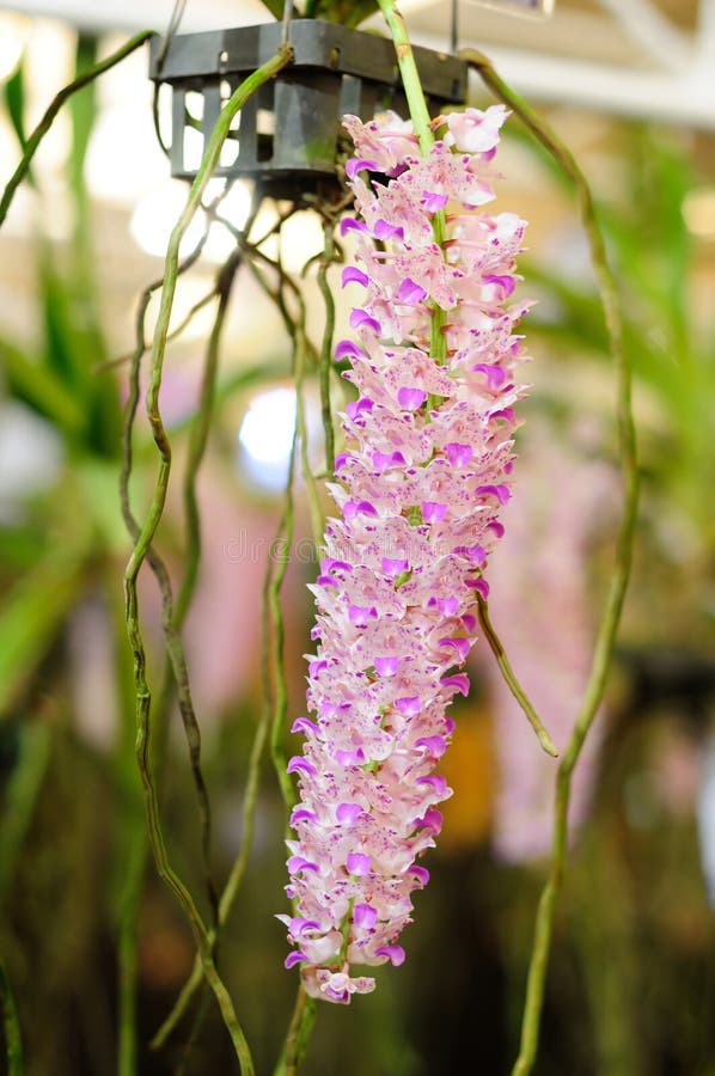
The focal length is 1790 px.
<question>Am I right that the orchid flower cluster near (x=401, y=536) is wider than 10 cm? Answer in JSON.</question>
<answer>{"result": false}</answer>
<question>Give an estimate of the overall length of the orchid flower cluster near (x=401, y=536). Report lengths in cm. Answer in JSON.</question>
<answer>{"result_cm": 27.4}</answer>
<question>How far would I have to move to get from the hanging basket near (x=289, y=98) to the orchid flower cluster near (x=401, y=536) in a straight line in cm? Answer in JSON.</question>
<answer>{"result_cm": 16.1}</answer>
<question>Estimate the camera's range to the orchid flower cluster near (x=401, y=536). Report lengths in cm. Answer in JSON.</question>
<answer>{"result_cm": 54.2}</answer>
